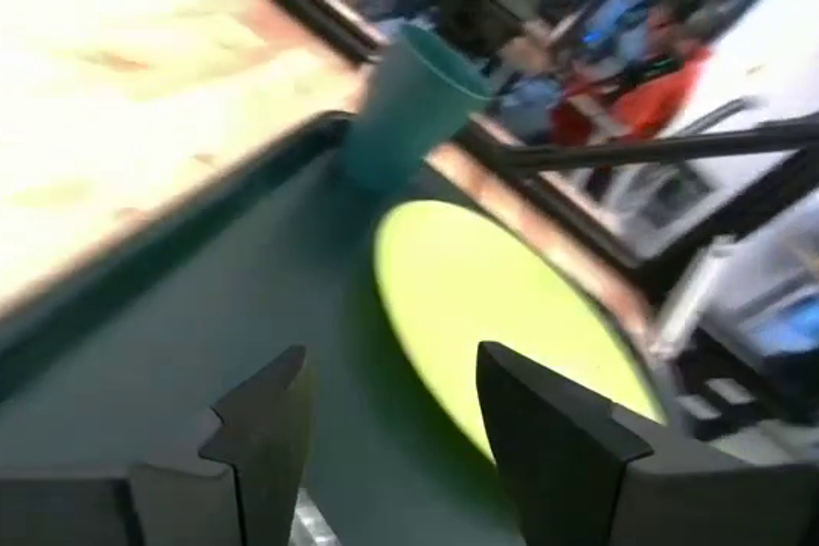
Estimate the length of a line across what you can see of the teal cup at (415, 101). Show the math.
Actual size ≈ 12.4 cm
Edge pixels: (352, 183), (455, 51)
Apparent size = √((455 - 352)² + (183 - 51)²) = 167 px
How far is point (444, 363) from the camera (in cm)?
29.3
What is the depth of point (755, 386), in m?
0.59
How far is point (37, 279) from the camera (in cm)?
20.0
